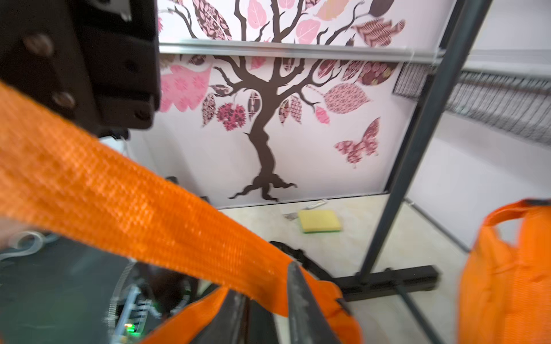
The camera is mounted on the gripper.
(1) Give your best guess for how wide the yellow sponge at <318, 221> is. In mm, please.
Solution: 71
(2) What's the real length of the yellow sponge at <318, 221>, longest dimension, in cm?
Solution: 12.0
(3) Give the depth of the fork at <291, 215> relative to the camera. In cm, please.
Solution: 61.8
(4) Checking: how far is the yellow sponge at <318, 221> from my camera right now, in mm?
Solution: 581
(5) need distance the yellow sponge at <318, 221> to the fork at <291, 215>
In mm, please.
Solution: 86
